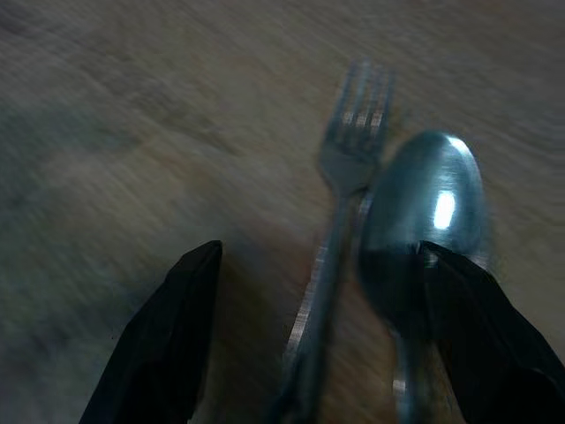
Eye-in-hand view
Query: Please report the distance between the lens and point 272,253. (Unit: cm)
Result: 10.9cm.
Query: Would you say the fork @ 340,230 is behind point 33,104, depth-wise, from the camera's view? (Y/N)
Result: N.
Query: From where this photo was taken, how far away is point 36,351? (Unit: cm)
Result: 9.4cm.
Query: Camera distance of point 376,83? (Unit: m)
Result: 0.146m.
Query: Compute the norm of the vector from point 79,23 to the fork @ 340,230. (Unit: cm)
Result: 15.0cm.
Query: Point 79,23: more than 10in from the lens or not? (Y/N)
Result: N.
